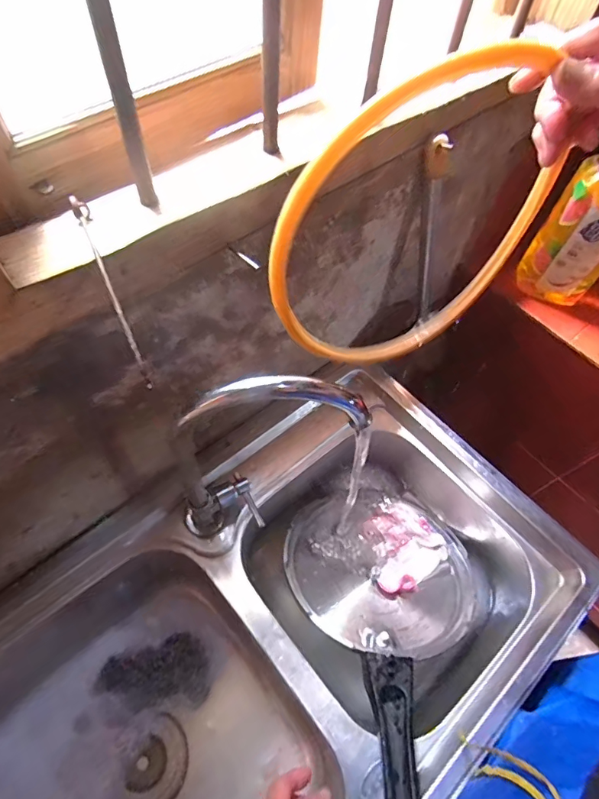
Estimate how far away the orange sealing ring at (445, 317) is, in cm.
38.5
